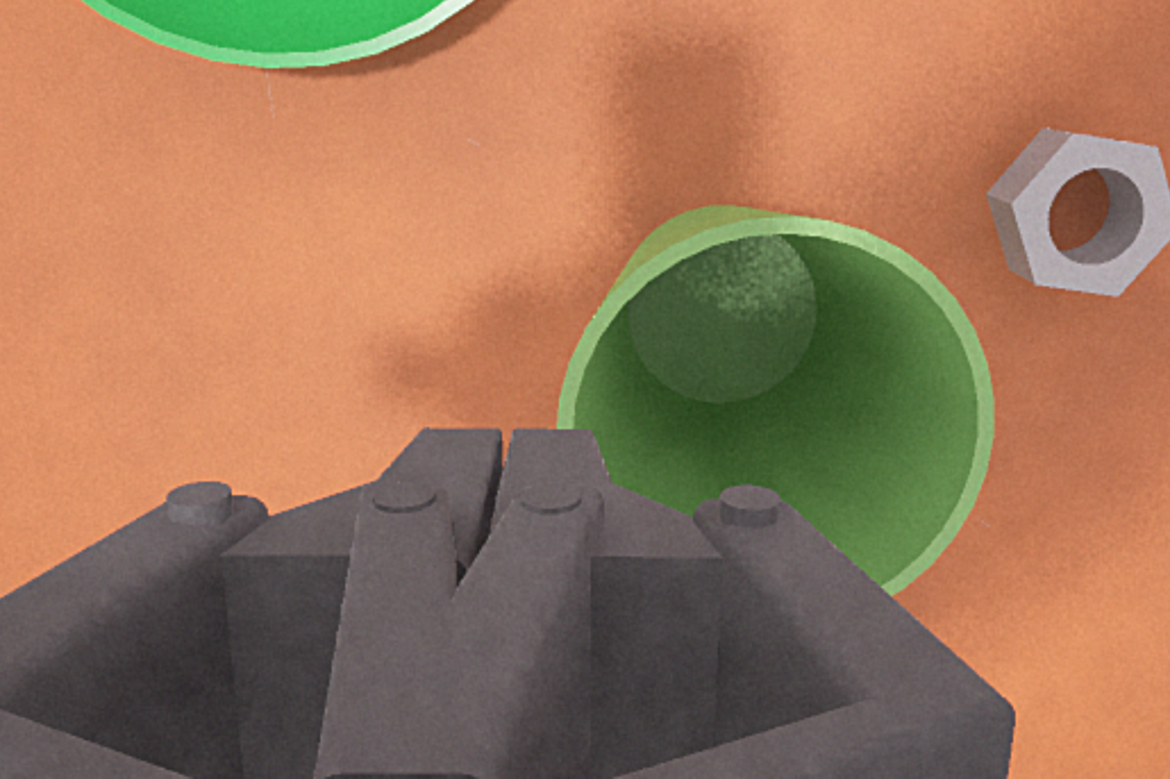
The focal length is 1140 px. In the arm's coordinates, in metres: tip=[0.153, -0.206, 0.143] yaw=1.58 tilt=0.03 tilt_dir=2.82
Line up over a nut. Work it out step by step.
Nut: pixel (1121, 230)
Going straight down, the gripper lands at: (569, 226)
Gap right in the picture ≈ 0.145 m
Gap up in the picture ≈ 0.003 m
Picture right, in the arm's axes = (cos(yaw), sin(yaw)) = (cos(1.58), sin(1.58)) = (-0.009, 1.000)
Picture up, in the arm's axes = (-sin(yaw), cos(yaw)) = (-1.000, -0.009)
Move = gap right × picture right + gap up × picture up = 0.145 × (-0.009, 1.000) + 0.003 × (-1.000, -0.009) = (-0.004, 0.145) m
Target = tip + move = (0.153, -0.206) + (-0.004, 0.145) = (0.149, -0.061) m
Distance to move = √((-0.004)² + 0.145²) = 0.145 m
Lined up before the move (within 0.02 m)? 0.145 ≥ 0.02, so no
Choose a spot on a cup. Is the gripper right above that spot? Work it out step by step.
Cup: pixel (789, 382)
Going straight down, the gripper lands at: (569, 226)
Gap right in the picture ≈ 0.061 m
Gap up in the picture ≈ -0.041 m
Picture right, in the arm's axes = (cos(yaw), sin(yaw)) = (cos(1.58), sin(1.58)) = (-0.009, 1.000)
Picture up, in the arm's axes = (-sin(yaw), cos(yaw)) = (-1.000, -0.009)
Move = gap right × picture right + gap up × picture up = 0.061 × (-0.009, 1.000) + (-0.041) × (-1.000, -0.009) = (0.040, 0.061) m
Target = tip + move = (0.153, -0.206) + (0.040, 0.061) = (0.193, -0.145) m
Distance to move = √(0.040² + 0.061²) = 0.073 m
Lined up (within 0.02 m)? 0.073 ≥ 0.02, so no
